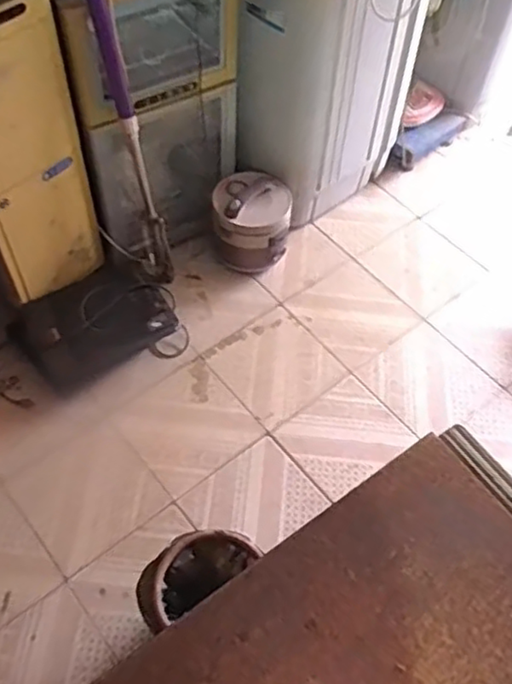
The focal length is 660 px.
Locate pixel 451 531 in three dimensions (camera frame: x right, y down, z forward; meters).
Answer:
(0.221, 0.214, 0.734)

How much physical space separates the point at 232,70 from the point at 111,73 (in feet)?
1.124

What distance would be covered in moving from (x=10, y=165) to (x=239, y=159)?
0.614 m

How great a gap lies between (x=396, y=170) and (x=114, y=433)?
1.234 m

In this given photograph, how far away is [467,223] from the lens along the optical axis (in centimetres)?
209.1

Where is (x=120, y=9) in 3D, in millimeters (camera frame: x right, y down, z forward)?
(-260, -637, 1283)

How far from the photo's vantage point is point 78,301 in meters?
1.681

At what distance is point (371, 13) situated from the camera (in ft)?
4.921

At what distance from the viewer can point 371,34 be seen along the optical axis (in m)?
1.544

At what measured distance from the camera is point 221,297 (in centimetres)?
182.9

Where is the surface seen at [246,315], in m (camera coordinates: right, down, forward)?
(-0.026, -0.072, 1.792)

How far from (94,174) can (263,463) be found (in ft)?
2.583

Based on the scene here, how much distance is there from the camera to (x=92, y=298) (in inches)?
66.13

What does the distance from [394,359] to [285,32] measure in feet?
2.756

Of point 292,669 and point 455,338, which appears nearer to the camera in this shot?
point 292,669

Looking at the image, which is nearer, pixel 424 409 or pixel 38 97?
pixel 38 97

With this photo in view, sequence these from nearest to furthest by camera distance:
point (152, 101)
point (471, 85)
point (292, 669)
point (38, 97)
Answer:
1. point (292, 669)
2. point (38, 97)
3. point (152, 101)
4. point (471, 85)

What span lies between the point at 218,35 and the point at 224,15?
1.65 inches

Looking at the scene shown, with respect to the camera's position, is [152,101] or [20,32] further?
[152,101]

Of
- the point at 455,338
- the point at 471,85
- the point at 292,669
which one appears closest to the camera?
the point at 292,669

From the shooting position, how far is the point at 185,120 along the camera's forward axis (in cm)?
172.5

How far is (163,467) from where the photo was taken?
156.5cm

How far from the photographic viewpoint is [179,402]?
1641 millimetres
